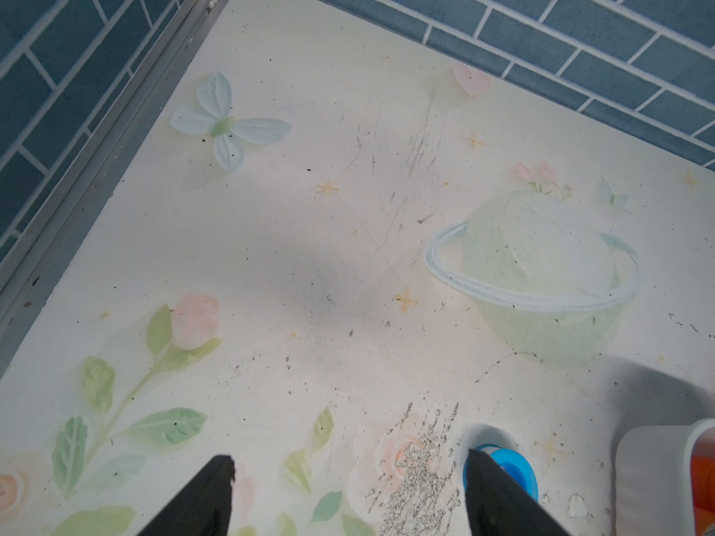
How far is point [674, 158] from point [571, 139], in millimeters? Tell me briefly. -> The segment joining point [674, 158] and point [571, 139] has a length of 172 millimeters.
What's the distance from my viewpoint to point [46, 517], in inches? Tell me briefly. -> The range from the camera to point [46, 517] is 7.5 inches.
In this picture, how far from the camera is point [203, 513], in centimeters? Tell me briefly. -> The camera sees point [203, 513] at a depth of 6.9 centimeters.
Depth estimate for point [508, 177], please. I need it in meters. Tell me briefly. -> The camera sees point [508, 177] at a depth of 0.379 meters.
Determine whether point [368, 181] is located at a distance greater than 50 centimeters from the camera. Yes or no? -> No.
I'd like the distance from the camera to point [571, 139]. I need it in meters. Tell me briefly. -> The camera sees point [571, 139] at a depth of 0.424 meters.
